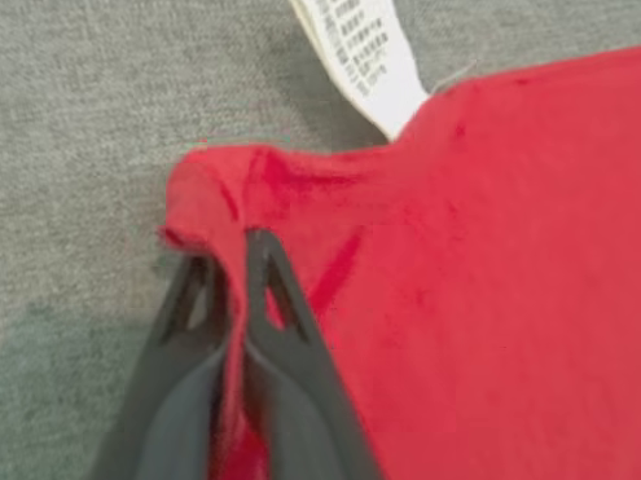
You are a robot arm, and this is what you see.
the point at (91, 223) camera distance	10 centimetres
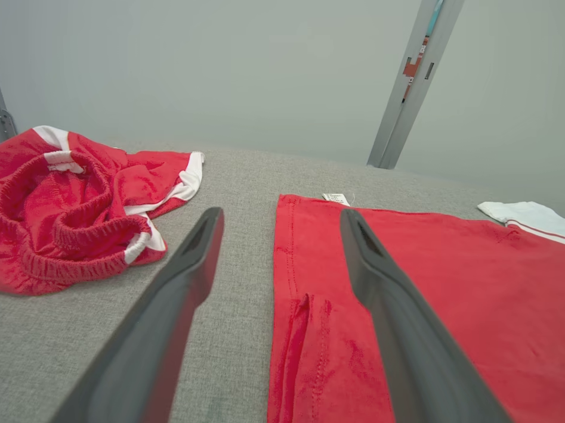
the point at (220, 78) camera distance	66 centimetres
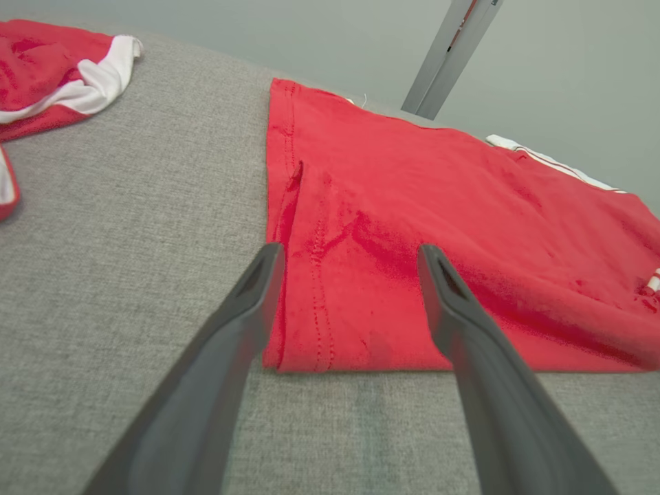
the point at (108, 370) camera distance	11 centimetres
